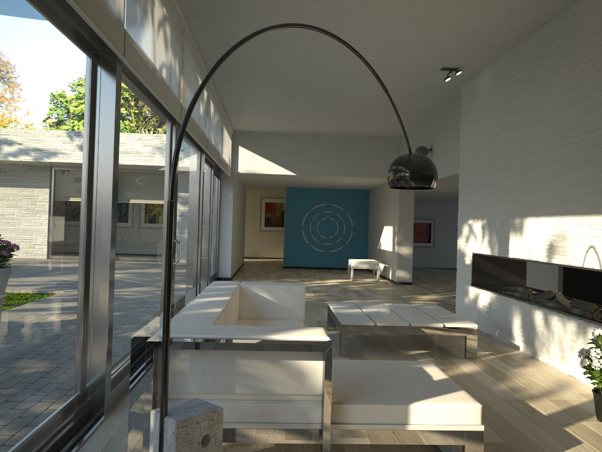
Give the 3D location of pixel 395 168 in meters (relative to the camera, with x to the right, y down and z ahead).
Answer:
(0.53, -0.32, 2.90)

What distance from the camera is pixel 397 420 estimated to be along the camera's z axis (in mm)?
2308

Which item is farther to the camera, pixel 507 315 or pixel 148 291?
pixel 507 315

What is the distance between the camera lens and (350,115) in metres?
8.91

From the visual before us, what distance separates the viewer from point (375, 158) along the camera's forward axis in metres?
10.8

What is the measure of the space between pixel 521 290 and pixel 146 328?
175 inches

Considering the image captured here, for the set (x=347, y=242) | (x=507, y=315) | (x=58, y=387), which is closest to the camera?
(x=58, y=387)

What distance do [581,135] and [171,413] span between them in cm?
380

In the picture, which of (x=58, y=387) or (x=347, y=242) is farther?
(x=347, y=242)

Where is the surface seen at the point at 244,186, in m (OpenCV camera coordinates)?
(-1.56, -1.09, 14.47)

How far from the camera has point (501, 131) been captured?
5625 mm

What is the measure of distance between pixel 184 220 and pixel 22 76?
3580 millimetres

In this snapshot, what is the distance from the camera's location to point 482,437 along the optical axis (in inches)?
91.3

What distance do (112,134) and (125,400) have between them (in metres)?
1.66

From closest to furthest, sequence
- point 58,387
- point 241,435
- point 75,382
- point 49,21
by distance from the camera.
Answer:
point 241,435 → point 49,21 → point 58,387 → point 75,382

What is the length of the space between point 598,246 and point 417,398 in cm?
235

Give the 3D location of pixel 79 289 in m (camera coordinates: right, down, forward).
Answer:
(-1.24, 0.35, 2.94)

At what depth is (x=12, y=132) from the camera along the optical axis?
213 centimetres

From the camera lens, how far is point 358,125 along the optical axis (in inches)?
382

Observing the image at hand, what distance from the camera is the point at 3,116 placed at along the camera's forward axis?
2.06 m

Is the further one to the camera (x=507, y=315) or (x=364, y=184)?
(x=364, y=184)

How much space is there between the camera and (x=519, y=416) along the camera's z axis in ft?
10.7

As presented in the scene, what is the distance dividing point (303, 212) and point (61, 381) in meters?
11.6
